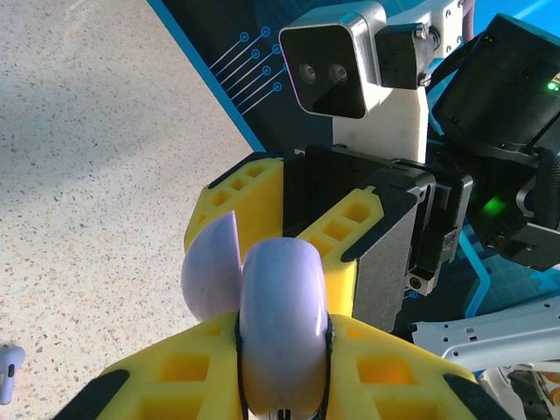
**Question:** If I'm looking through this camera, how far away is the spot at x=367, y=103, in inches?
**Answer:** Approx. 5.6 inches

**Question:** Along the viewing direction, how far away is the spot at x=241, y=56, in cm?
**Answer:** Approx. 65.8 centimetres

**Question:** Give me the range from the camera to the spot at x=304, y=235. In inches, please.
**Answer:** Approx. 4.9 inches

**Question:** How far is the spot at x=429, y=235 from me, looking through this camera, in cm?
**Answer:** Approx. 14.6 centimetres

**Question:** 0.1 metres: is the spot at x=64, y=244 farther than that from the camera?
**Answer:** Yep

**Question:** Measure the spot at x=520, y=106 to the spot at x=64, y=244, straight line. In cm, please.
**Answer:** Approx. 33.9 centimetres

